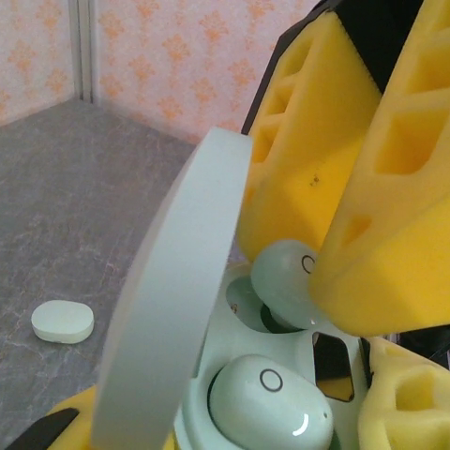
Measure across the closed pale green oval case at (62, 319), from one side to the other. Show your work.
Physical span ≈ 4.6 cm
Edges: (62, 300), (62, 343)
Span in pixels = 343 - 300 = 43 px
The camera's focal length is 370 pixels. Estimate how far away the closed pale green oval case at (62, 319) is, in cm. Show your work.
Distance = focal length × physical span / span in pixels = 370 × 4.6 / 43 = 39.6 cm
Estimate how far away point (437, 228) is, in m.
0.05
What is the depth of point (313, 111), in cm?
8.9
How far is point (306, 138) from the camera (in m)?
0.09
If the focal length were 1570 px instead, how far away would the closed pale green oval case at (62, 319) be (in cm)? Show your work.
Distance = focal length × physical span / span in pixels = 1570 × 4.6 / 43 = 168.0 cm
